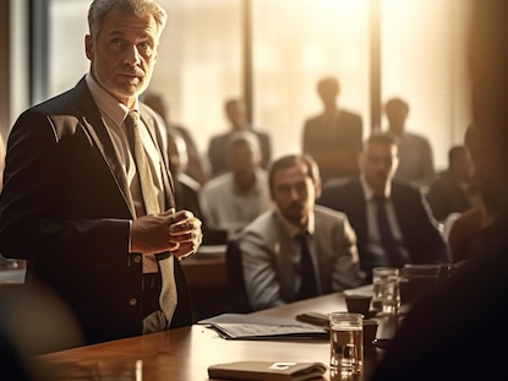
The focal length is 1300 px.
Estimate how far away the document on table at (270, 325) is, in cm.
350.4
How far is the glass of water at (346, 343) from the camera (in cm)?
290.4
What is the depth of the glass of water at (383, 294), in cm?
403.5
